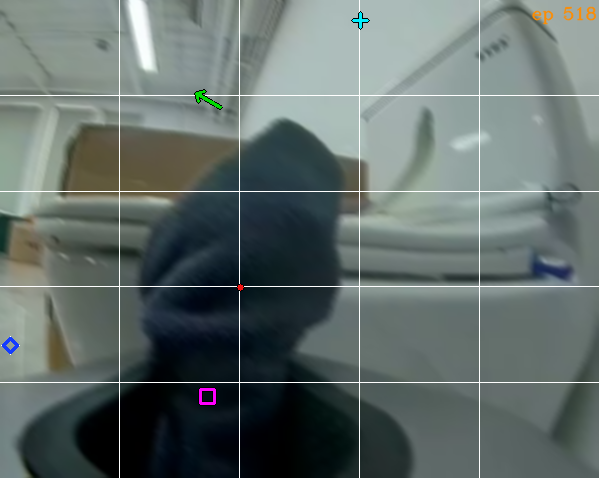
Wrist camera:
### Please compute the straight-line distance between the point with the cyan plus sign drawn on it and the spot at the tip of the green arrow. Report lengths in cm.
347.3 cm

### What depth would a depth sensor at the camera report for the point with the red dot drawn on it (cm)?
5.6 cm

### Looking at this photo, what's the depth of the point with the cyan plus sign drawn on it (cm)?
90.6 cm

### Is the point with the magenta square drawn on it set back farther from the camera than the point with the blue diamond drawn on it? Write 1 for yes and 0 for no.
0

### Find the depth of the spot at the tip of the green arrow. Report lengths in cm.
358.8 cm

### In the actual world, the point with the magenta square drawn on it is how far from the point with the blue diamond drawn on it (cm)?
104.6 cm

